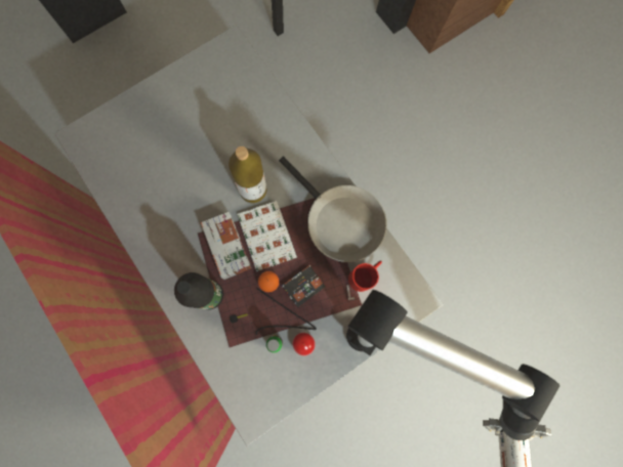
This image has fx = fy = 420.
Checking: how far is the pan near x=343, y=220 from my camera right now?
That's 1.33 m.

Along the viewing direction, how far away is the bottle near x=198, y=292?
1.01 m from the camera.

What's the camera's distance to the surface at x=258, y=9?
The depth is 2.33 m.

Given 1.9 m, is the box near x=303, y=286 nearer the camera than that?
Yes

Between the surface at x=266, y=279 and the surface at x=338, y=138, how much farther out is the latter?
About 0.97 m further away.

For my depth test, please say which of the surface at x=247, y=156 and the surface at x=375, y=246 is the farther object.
It's the surface at x=375, y=246.

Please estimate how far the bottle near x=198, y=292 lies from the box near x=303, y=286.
Roughly 0.36 m.

